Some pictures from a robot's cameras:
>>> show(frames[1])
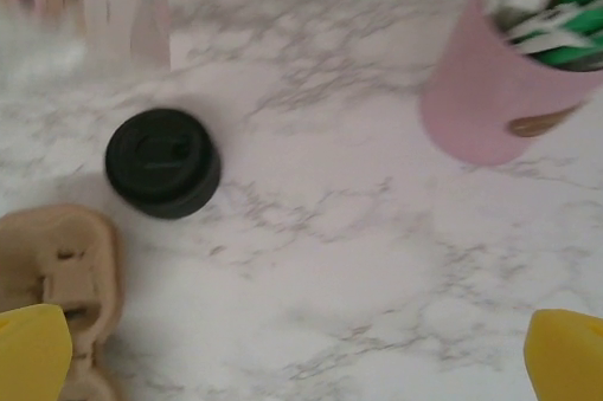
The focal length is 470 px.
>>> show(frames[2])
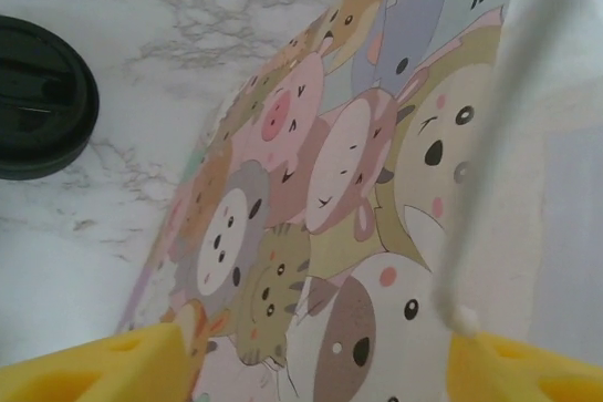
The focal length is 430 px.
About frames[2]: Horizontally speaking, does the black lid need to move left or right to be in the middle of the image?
right
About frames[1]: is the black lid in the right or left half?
left
